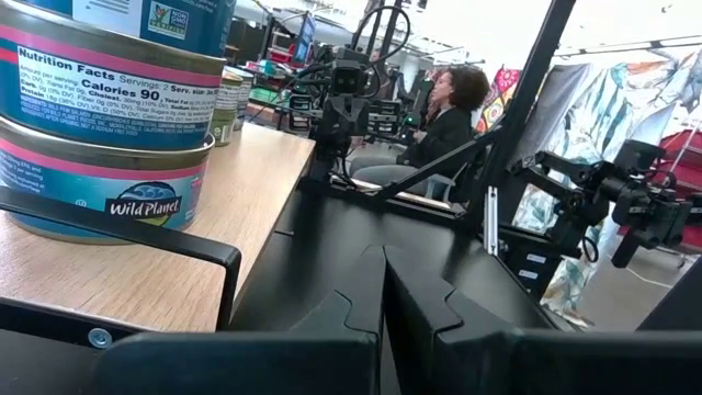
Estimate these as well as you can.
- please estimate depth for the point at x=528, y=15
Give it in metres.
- The depth is 4.305 metres.
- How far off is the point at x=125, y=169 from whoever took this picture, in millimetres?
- Maybe 142 millimetres.
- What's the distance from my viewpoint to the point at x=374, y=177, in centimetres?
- I'd estimate 212.5 centimetres.
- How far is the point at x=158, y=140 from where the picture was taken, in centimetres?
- About 14.8 centimetres.
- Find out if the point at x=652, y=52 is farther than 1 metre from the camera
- yes
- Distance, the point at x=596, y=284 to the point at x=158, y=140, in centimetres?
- About 362.7 centimetres, straight-line.
